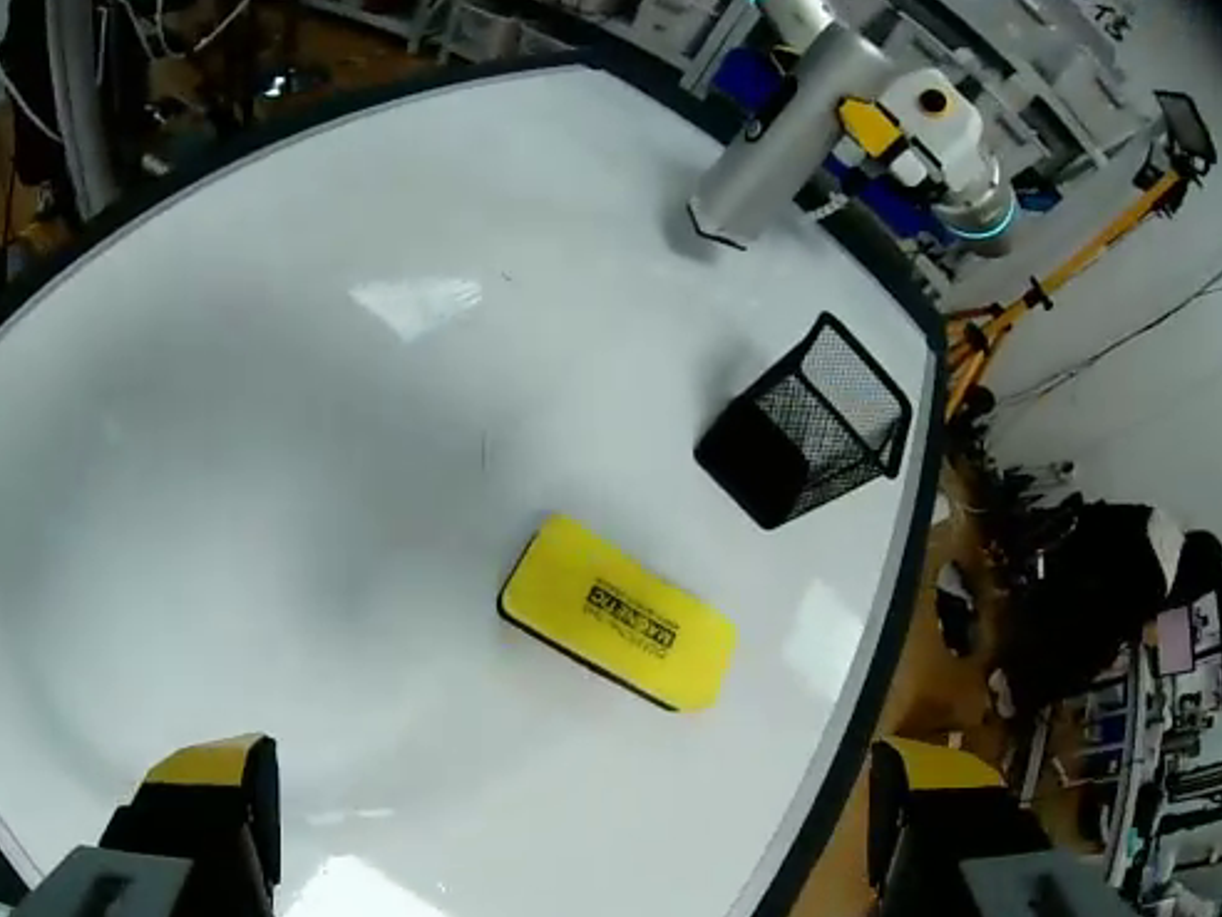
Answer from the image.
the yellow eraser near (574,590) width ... 50 mm
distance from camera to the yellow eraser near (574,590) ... 221 mm
